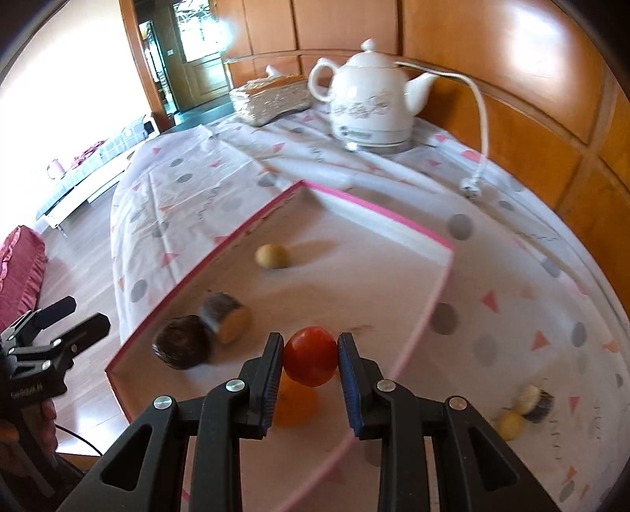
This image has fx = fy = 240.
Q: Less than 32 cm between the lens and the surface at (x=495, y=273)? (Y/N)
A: Y
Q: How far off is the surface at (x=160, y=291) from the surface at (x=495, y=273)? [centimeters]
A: 37.2 cm
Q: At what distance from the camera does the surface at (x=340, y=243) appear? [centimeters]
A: 24.3 cm
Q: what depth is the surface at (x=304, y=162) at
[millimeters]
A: 339 mm
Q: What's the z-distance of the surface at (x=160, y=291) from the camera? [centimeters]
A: 23.4 cm
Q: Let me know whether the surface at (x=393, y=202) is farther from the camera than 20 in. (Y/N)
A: N
